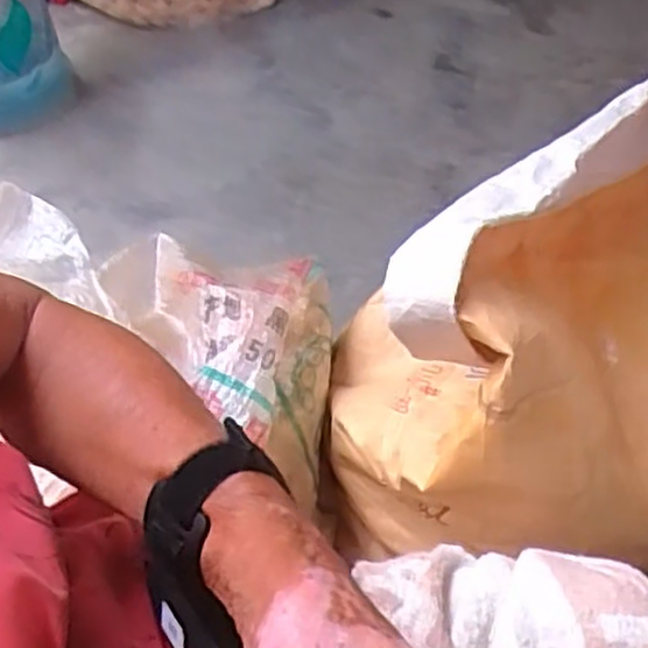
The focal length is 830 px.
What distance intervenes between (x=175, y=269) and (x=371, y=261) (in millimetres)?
470

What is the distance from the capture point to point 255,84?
1.58m

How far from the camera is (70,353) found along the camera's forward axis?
0.38 metres

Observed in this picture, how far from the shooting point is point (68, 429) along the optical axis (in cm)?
36.3

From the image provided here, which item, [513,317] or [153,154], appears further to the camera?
[153,154]

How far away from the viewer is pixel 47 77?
1.55m

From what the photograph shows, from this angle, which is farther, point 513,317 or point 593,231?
point 593,231

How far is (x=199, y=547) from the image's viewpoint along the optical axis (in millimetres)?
305

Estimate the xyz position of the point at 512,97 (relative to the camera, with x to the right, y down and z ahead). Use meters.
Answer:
(0.349, -0.422, 1.515)

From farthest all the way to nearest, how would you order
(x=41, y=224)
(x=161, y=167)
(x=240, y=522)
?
1. (x=161, y=167)
2. (x=41, y=224)
3. (x=240, y=522)

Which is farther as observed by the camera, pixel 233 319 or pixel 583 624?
pixel 233 319

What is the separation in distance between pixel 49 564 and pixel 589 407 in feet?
1.23

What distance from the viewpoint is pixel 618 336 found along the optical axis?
0.66 meters

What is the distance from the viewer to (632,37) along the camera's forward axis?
56.97 inches

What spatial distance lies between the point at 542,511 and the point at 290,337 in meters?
0.31

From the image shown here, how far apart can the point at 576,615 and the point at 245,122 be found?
4.065ft

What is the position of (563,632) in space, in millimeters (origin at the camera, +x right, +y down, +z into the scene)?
(111, 143, 396)

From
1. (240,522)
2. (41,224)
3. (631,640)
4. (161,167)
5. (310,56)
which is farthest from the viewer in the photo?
(310,56)

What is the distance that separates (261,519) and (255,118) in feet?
4.28

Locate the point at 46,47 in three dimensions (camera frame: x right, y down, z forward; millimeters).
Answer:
(-531, -529, 1541)

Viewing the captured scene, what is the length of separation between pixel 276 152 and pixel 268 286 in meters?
0.75

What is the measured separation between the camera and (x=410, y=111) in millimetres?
1519

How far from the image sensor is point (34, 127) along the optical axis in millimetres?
1503
